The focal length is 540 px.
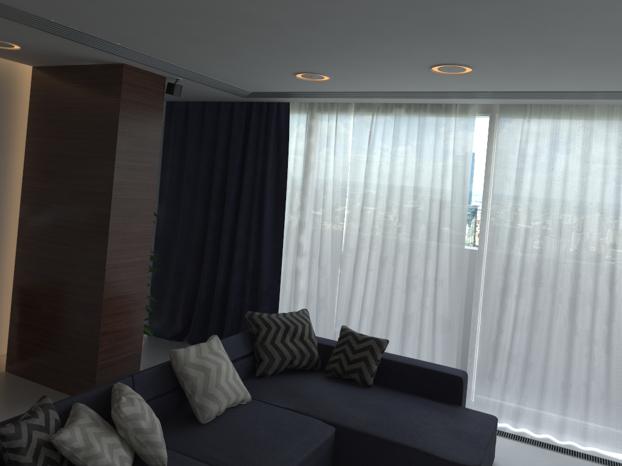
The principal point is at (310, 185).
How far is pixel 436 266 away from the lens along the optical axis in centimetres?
454

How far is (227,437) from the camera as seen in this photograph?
9.84ft

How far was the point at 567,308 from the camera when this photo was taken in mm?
4090

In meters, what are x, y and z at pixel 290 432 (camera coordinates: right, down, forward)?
(-0.12, 1.45, 3.13)

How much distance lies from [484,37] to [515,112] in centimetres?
189

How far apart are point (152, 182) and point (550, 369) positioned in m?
3.45

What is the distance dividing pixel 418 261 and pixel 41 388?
3216 millimetres

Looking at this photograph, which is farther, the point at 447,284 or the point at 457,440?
the point at 447,284

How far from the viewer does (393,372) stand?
4.05m

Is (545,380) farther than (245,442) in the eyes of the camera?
Yes

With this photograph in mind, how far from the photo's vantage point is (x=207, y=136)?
562 centimetres

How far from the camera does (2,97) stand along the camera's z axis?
173 inches

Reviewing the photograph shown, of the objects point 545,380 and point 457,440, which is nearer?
point 457,440

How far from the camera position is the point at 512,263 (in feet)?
14.0

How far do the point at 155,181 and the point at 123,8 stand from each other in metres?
1.97

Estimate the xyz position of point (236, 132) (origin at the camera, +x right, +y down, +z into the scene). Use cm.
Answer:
(-76, -54, 546)

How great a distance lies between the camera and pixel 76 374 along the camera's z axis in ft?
13.4

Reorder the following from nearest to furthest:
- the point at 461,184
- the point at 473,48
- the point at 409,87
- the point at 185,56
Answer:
the point at 473,48, the point at 185,56, the point at 409,87, the point at 461,184

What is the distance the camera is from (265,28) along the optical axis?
277 centimetres

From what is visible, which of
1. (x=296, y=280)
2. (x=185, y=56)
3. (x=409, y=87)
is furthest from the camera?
(x=296, y=280)

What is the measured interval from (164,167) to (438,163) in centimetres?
299

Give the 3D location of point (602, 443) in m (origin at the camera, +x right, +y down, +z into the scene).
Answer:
(2.14, 1.89, 3.93)

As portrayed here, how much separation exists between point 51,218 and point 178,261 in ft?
5.51
